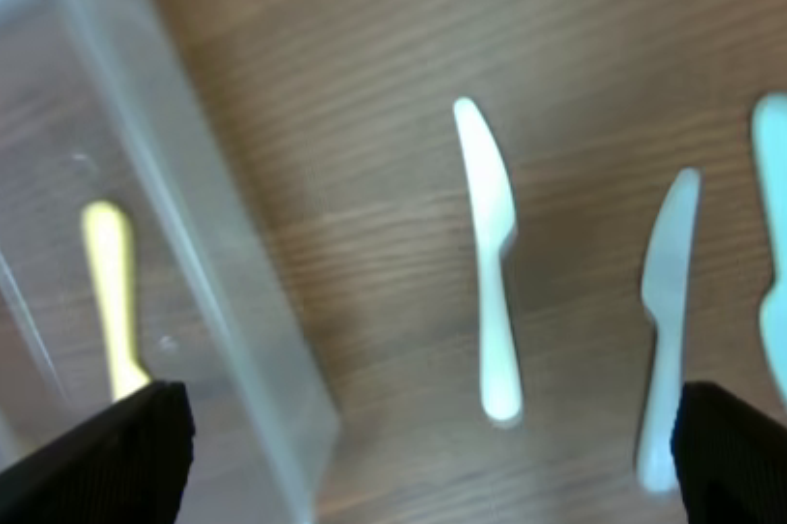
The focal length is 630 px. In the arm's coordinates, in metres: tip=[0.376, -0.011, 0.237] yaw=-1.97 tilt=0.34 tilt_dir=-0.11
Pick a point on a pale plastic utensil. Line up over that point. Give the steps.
Pale plastic utensil: at (494, 217)
Where the gripper would land: (470, 203)
Offset right in the picture ≈ 0.013 m
Offset up in the picture ≈ -0.007 m
Picture right, in the arm's axes = (cos(yaw), sin(yaw)) = (cos(-1.97), sin(-1.97)) = (-0.389, -0.921)
Picture up, in the arm's axes = (-sin(yaw), cos(yaw)) = (0.921, -0.389)
Move = offset right * picture right + offset up * picture up = 0.013 * (-0.389, -0.921) + (-0.007) * (0.921, -0.389) = (-0.012, -0.009) m
Target = tip + move = (0.376, -0.011) + (-0.012, -0.009) = (0.364, -0.020) m
Distance to move = sqrt((-0.012)^2 + (-0.009)^2) = 0.015 m
Already lined up (within 0.02 m)? 0.015 < 0.02, so yes
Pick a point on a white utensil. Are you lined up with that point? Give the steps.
White utensil: at (666, 269)
Where the gripper would land: (470, 203)
Offset right in the picture ≈ 0.103 m
Offset up in the picture ≈ -0.033 m
Picture right, in the arm's axes = (cos(yaw), sin(yaw)) = (cos(-1.97), sin(-1.97)) = (-0.389, -0.921)
Picture up, in the arm's axes = (-sin(yaw), cos(yaw)) = (0.921, -0.389)
Move = offset right * picture right + offset up * picture up = 0.103 * (-0.389, -0.921) + (-0.033) * (0.921, -0.389) = (-0.070, -0.082) m
Target = tip + move = (0.376, -0.011) + (-0.070, -0.082) = (0.306, -0.093) m
Distance to move = sqrt((-0.070)^2 + (-0.082)^2) = 0.108 m
Lined up (within 0.02 m)? 0.108 >= 0.02, so no
